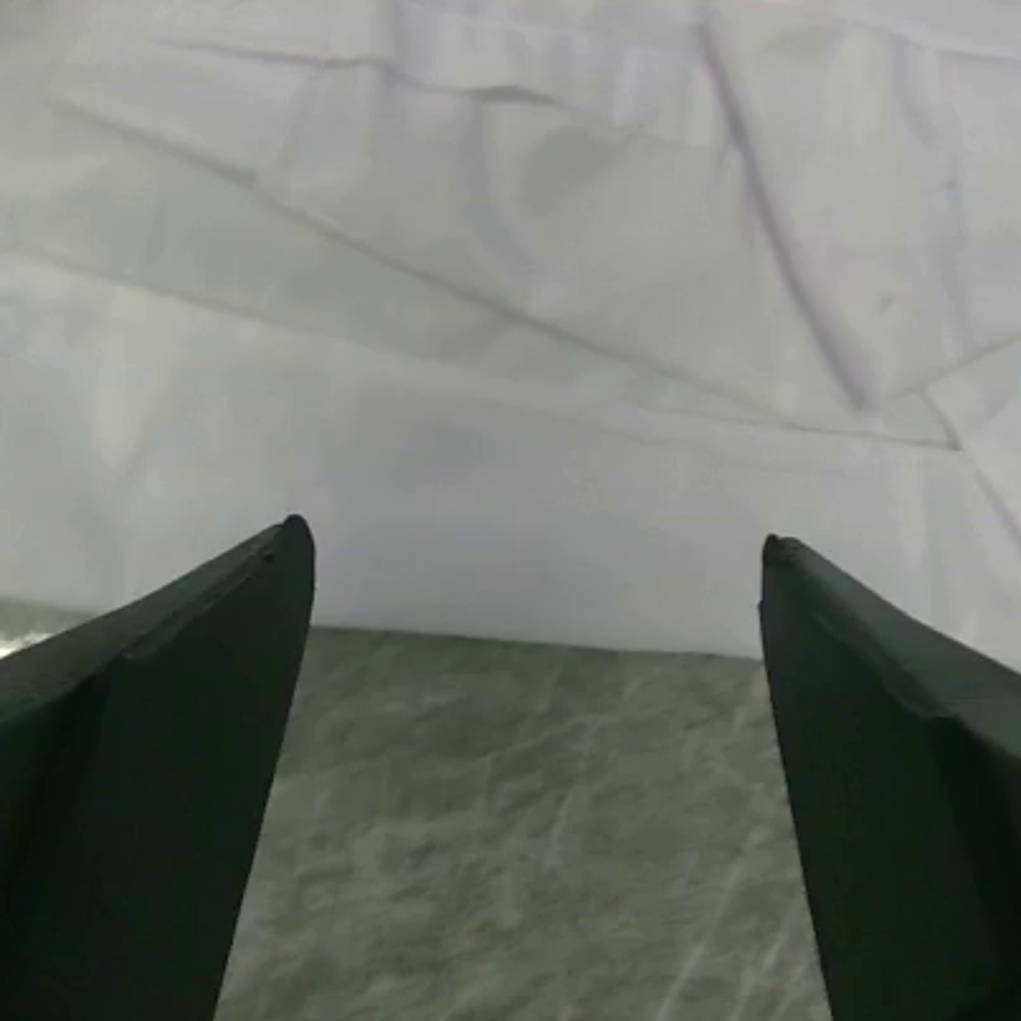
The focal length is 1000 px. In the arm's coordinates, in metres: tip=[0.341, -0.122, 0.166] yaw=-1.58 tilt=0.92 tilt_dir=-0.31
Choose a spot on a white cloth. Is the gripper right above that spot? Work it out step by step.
White cloth: pixel (558, 206)
Where the gripper would land: (373, 484)
Gap right in the picture ~ 0.053 m
Gap up in the picture ~ 0.083 m
Picture right, in the arm's axes = (cos(yaw), sin(yaw)) = (cos(-1.58), sin(-1.58)) = (-0.009, -1.000)
Picture up, in the arm's axes = (-sin(yaw), cos(yaw)) = (1.000, -0.009)
Move = gap right * picture right + gap up * picture up = 0.053 * (-0.009, -1.000) + 0.083 * (1.000, -0.009) = (0.083, -0.054) m
Goal = tip + move = (0.341, -0.122) + (0.083, -0.054) = (0.424, -0.176) m
Distance to move = sqrt(0.083**2 + (-0.054)**2) = 0.099 m
Lined up (within 0.02 m)? 0.099 >= 0.02, so no
